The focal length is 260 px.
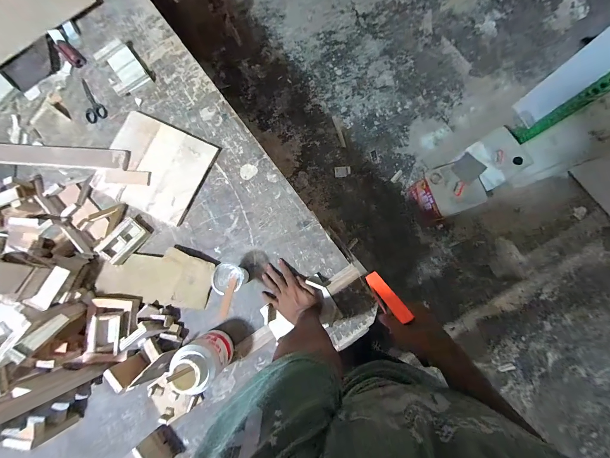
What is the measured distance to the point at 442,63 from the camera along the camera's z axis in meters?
1.666

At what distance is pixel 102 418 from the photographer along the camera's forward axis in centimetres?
67.1

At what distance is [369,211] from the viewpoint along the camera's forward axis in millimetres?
1548

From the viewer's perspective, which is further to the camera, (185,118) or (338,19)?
(338,19)

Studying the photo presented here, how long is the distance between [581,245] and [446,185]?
0.884 m

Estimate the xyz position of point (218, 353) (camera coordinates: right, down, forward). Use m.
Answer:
(-0.187, 0.270, 0.563)

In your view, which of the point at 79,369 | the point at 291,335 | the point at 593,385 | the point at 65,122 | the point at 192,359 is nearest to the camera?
the point at 291,335

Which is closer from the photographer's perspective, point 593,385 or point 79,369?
point 79,369

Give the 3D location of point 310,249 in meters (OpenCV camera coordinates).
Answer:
(0.014, 0.055, 0.682)

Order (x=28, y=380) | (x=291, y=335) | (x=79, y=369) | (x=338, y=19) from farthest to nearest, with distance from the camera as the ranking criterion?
(x=338, y=19)
(x=79, y=369)
(x=28, y=380)
(x=291, y=335)

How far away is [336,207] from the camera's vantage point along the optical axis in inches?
62.05

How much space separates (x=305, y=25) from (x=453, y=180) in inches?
55.21

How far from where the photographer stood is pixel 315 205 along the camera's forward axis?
1.590 m

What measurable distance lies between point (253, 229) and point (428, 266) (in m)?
1.194

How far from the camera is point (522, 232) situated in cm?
149.0

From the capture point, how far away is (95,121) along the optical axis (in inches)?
29.82

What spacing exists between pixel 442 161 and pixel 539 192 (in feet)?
1.754

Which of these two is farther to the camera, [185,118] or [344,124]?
[344,124]

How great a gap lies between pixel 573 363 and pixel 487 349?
0.441 metres

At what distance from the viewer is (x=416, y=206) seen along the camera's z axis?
1521 millimetres

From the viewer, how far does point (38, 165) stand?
744 millimetres

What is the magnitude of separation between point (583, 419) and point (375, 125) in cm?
190.7

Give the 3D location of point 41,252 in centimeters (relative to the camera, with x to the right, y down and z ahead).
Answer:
(-67.8, 6.1, 66.9)
